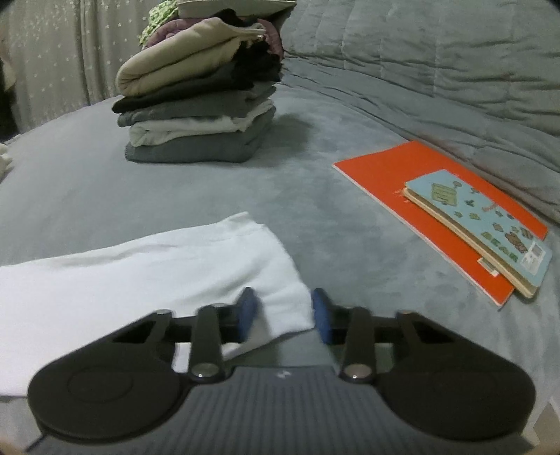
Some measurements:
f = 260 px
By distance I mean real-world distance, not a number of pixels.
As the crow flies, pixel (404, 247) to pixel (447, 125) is 10 inches.
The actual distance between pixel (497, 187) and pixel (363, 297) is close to 10 inches.
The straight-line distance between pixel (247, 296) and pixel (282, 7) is 41 inches.
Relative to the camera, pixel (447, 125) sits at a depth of 12 inches.
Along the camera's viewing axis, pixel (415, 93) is 14 inches out.
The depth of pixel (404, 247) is 8 inches.
